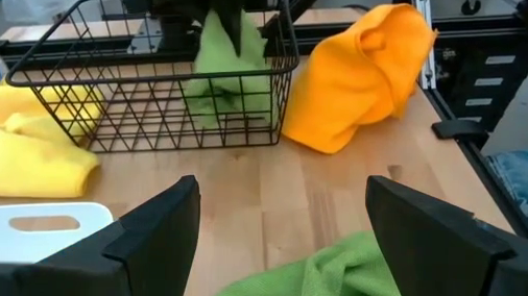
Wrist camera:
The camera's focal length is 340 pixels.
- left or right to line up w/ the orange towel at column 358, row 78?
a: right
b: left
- a
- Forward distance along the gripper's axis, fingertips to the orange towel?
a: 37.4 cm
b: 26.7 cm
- b
